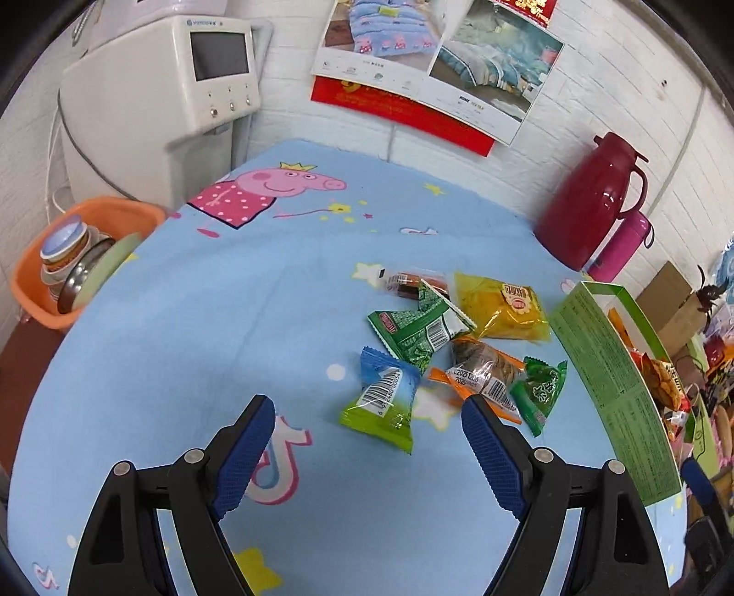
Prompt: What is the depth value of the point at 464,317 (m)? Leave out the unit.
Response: 0.221

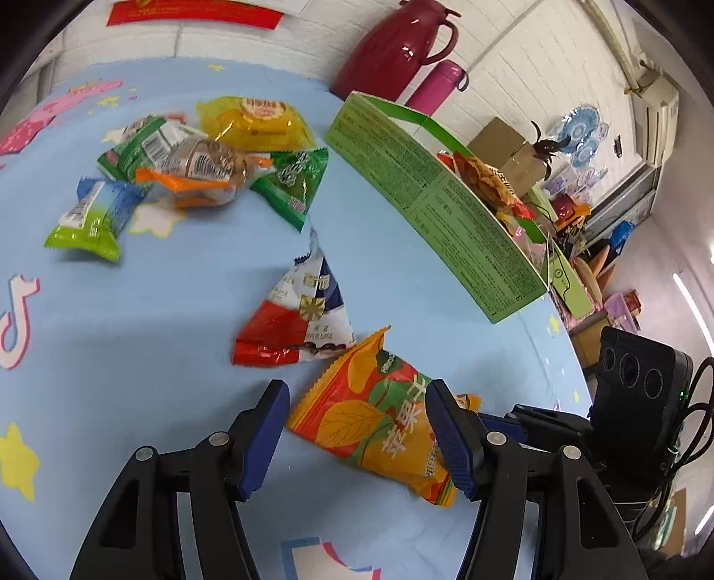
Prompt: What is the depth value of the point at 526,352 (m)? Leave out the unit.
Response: 0.273

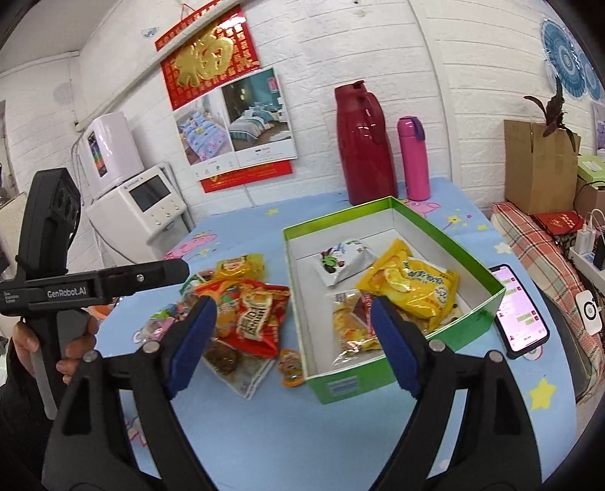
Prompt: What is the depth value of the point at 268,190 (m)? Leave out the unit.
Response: 0.761

